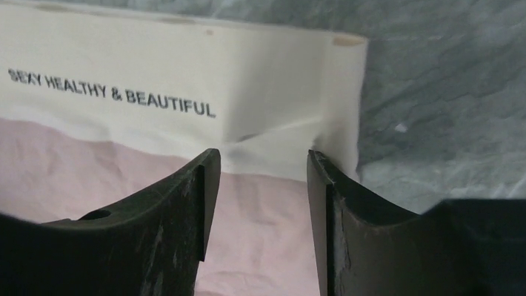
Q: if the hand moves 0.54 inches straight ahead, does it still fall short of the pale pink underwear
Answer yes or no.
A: yes
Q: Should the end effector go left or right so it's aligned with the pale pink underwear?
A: The answer is left.
